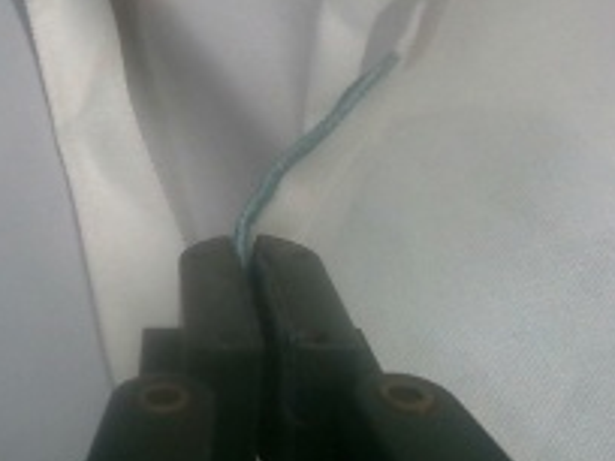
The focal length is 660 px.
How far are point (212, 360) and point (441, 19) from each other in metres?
0.127

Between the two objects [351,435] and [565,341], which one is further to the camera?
[565,341]

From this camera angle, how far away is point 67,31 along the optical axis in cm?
17.0

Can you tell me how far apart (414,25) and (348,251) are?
0.061m

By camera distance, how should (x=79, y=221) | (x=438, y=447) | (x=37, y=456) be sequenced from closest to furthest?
(x=438, y=447) → (x=37, y=456) → (x=79, y=221)

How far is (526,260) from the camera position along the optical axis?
0.488ft

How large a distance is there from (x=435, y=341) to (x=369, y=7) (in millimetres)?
87

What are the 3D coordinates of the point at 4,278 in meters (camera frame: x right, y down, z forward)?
(-0.073, 0.012, 0.148)

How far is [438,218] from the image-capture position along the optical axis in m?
0.152

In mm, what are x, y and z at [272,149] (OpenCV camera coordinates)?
(-9, -20, 161)

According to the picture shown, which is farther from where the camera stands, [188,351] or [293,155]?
[293,155]

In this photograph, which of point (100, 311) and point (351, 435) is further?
point (100, 311)

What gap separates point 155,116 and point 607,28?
0.369 feet

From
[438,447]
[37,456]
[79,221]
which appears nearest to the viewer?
[438,447]

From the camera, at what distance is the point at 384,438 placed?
67mm

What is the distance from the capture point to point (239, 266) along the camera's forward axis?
0.101 m

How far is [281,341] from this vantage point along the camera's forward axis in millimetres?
80

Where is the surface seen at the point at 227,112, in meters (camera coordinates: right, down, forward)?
(-0.021, -0.030, 0.166)

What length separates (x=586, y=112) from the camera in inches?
6.52

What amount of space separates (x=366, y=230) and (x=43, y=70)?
0.316 feet

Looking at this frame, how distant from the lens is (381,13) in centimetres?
17.3

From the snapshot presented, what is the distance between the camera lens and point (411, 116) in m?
0.164
